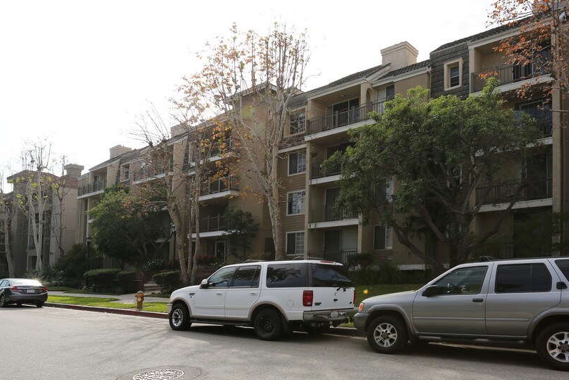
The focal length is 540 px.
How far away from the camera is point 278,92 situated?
2242 centimetres

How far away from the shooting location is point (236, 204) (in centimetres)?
3434

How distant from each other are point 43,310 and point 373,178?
14.3m

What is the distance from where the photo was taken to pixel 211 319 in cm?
1265

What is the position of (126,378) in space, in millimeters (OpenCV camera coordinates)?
(-2200, 2626, 7551)

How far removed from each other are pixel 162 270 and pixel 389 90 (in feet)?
61.3

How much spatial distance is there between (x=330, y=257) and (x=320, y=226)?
5.97ft

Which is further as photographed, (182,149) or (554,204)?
(182,149)

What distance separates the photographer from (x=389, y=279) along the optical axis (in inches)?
901

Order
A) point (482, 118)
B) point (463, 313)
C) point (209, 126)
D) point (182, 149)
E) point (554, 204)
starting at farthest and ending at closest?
point (182, 149), point (209, 126), point (554, 204), point (482, 118), point (463, 313)

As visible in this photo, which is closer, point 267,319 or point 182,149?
point 267,319

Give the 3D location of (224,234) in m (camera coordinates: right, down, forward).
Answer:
(-3.63, 2.68, 32.75)

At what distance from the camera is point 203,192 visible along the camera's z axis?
1434 inches

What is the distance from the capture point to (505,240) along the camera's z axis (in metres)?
20.3

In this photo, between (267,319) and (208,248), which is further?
(208,248)

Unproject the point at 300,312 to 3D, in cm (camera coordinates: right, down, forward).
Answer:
(32, 251, 1107)

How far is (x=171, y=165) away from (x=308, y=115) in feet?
26.8

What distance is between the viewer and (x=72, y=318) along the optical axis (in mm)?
17825

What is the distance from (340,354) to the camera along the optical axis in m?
9.59

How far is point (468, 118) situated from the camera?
1737 cm

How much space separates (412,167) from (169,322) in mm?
9399

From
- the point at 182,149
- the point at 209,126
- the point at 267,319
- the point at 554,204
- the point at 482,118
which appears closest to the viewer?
the point at 267,319

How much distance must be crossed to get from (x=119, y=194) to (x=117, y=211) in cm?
154
